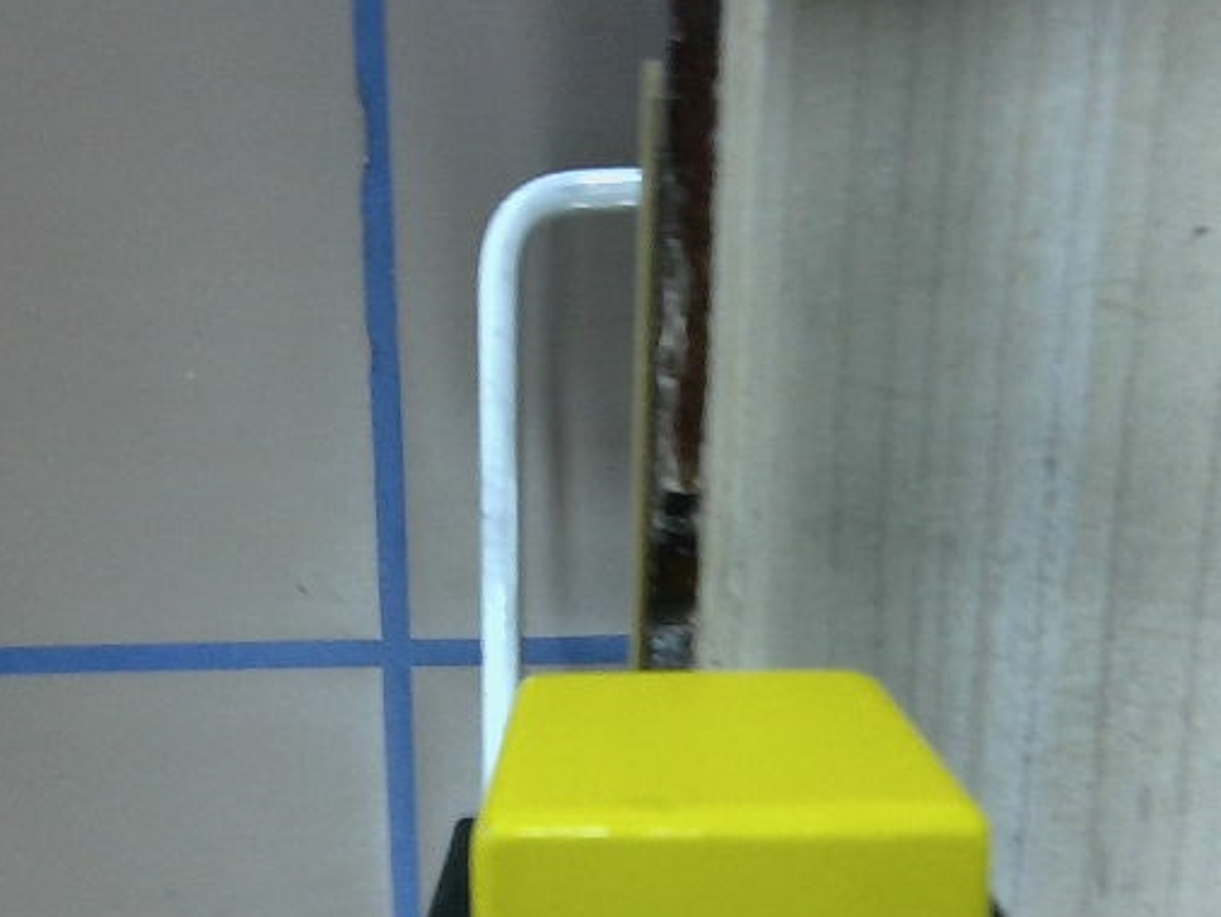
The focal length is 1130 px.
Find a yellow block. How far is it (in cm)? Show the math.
Location: (732, 898)
Edges: (474, 885), (985, 885)
Size in the image = 985 - 474 = 511 px
Physical size ~ 5.1 cm
Distance from the camera = focal length * physical size / size in the image = 1130 * 5.1 / 511 = 11.3 cm
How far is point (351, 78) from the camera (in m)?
0.362
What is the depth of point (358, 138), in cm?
36.7
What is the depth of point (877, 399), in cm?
22.3
